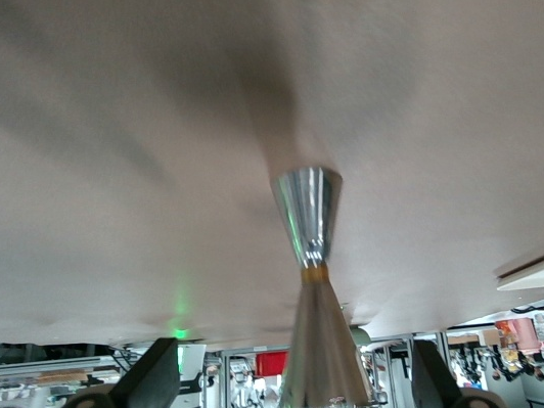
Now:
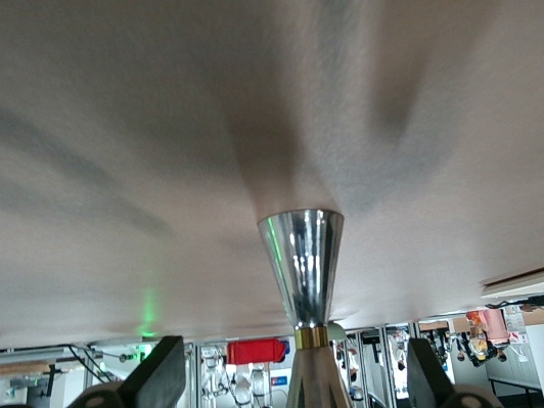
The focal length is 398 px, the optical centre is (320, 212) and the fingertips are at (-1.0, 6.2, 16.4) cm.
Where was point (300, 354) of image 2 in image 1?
[306, 291]
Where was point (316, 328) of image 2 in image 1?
[319, 266]
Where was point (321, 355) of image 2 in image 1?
[325, 294]
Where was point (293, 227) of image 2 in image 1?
[299, 181]
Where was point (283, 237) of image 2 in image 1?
[291, 194]
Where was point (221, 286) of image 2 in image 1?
[244, 265]
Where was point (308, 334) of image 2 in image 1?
[312, 275]
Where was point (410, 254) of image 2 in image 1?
[416, 228]
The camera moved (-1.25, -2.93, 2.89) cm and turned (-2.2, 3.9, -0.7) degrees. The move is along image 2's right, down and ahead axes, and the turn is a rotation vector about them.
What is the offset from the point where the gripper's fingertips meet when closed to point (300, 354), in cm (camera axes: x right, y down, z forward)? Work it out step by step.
In image 1: (306, 291)
Lens distortion: small
Corrected for the turn = (306, 291) rotated by (2.2, -3.9, 0.7) degrees = (278, 275)
Parallax in y = 275 - 354 = -79 px
Pixels from centre = 275 - 212 = 63 px
Depth = (focal length * move down - pixels from centre * move ahead) / parallax = (398 * (-2.93) - 63 * 2.89) / (-79) = (-1166.14 - 182.07) / (-79) = -1348.21 / (-79) = 17.1 cm
Right of the camera = (x - centre x) * depth / focal length = (300 - 320) * 17.1 / 398 = -0.9 cm
Down from the camera = (y - centre y) * depth / focal length = (354 - 212) * 17.1 / 398 = 6.1 cm
From the fingertips = (right, down, depth) - fingertips = (-0.9, 6.1, 17.1) - (-1.0, 6.2, 16.4) = (0.1, -0.1, 0.7) cm
Would the fingertips close on that exact spot? maybe
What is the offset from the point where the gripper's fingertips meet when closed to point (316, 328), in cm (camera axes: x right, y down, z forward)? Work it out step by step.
In image 1: (319, 266)
Lens distortion: small
Corrected for the turn = (319, 266) rotated by (2.2, -3.9, 0.7) degrees = (291, 250)
Parallax in y = 250 - 328 = -78 px
Pixels from centre = 250 - 212 = 38 px
Depth = (focal length * move down - pixels from centre * move ahead) / parallax = (398 * (-2.93) - 38 * 2.89) / (-78) = (-1166.14 - 109.82) / (-78) = -1275.96 / (-78) = 16.4 cm
Right of the camera = (x - centre x) * depth / focal length = (316 - 320) * 16.4 / 398 = -0.2 cm
Down from the camera = (y - centre y) * depth / focal length = (328 - 212) * 16.4 / 398 = 4.8 cm
From the fingertips = (right, down, depth) - fingertips = (-0.2, 4.8, 16.4) - (-1.0, 6.2, 16.4) = (0.8, -1.4, 0.0) cm
Would the fingertips close on that exact spot? maybe
